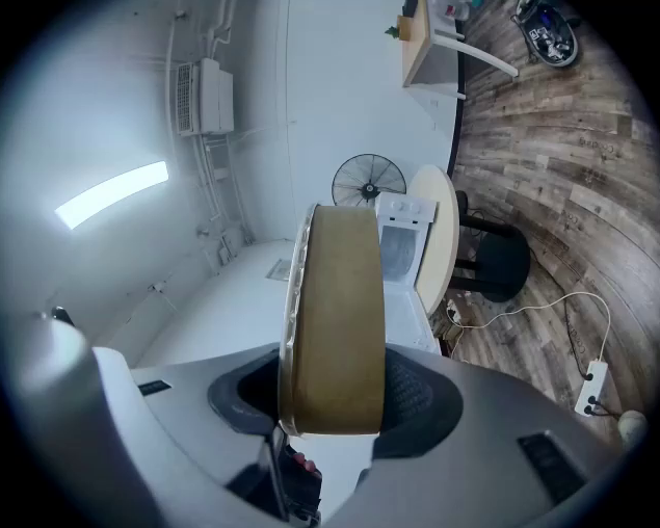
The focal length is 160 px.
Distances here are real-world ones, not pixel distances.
[request] How far from the spot at <308, 371> is the spot at <271, 193>? A rough figure will do. Spell it out.
[reply] Two hundred sixty-four centimetres
[request] distance from camera to the spot at <271, 193>? A rough figure will do. Spell it out.
[reply] Two hundred twenty-seven centimetres
[request] Work out how far the spot at <370, 213> is from the camera's viewpoint. A rough figure will do. Spell it out.
[reply] Eleven centimetres
